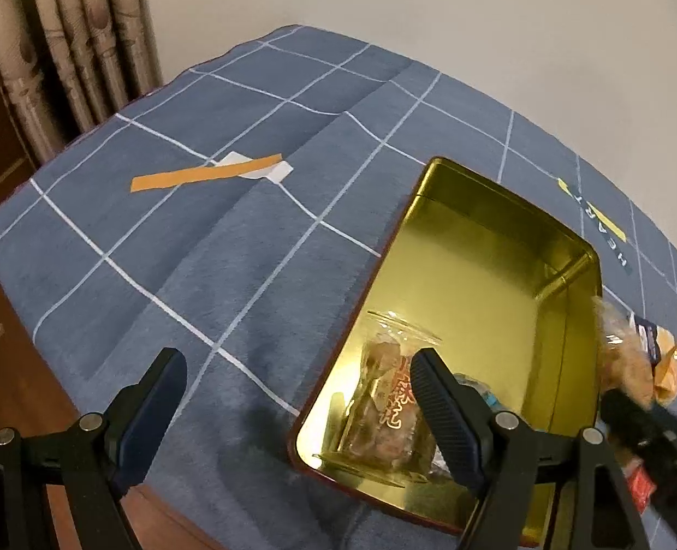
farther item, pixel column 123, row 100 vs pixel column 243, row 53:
pixel column 123, row 100
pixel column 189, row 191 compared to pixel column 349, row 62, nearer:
pixel column 189, row 191
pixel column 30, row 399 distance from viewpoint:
54.1cm
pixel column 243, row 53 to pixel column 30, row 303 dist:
41.6cm
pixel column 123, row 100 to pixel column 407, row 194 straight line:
86.5cm
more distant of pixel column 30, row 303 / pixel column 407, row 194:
pixel column 407, row 194
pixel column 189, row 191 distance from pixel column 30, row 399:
81.7cm
